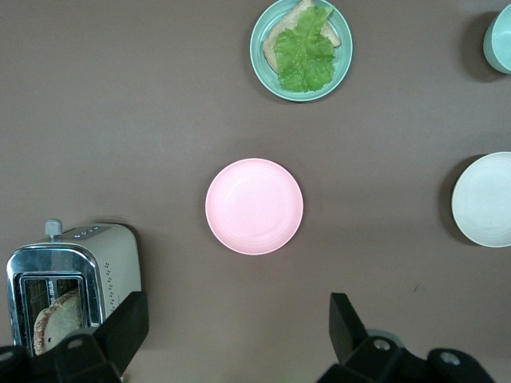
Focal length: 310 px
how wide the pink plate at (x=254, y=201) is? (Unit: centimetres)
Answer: 20 centimetres
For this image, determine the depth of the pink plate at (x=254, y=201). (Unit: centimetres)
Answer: 65 centimetres
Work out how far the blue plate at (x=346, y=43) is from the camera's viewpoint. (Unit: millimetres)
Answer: 601 millimetres
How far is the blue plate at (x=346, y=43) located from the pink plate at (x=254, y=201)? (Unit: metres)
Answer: 0.36 metres
